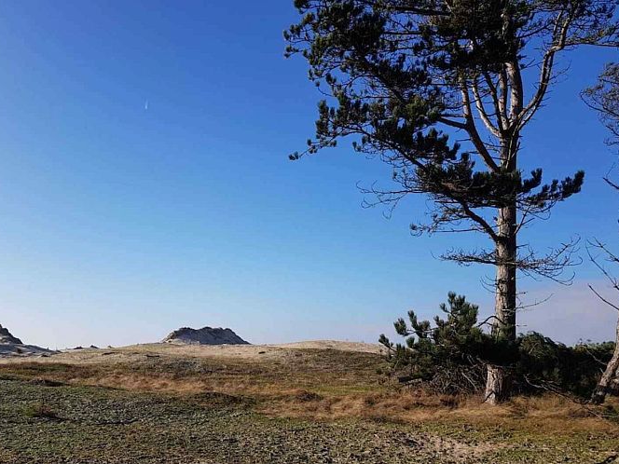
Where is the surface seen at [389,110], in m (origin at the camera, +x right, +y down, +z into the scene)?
(1.98, -3.03, 13.43)

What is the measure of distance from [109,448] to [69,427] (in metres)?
2.33

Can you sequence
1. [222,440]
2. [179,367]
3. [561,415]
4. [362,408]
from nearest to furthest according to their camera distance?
[222,440] < [561,415] < [362,408] < [179,367]

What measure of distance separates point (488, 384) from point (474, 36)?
8.86 meters

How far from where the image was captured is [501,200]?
13.1 metres

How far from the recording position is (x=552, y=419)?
11.3 metres

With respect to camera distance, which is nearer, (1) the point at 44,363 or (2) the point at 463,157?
(2) the point at 463,157

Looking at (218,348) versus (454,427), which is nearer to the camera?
(454,427)

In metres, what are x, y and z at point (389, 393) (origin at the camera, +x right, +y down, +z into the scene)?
(2.34, 4.75, 15.85)

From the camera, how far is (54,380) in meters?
19.5

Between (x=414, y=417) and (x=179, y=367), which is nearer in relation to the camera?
(x=414, y=417)

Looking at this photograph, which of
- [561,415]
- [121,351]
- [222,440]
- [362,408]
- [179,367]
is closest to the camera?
[222,440]

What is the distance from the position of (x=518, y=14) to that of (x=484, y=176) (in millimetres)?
3809

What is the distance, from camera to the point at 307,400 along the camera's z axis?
1524cm

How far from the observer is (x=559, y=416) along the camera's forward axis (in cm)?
1150

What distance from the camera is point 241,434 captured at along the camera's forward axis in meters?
10.3

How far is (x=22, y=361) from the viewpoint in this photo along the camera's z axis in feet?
86.2

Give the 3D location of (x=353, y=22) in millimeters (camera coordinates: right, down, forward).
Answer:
(1062, -5028, 12939)

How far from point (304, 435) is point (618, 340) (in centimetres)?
789

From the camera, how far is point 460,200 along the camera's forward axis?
13.5m

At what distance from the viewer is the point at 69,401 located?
45.9 feet

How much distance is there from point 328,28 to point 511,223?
22.6ft

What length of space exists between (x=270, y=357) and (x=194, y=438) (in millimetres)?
20812
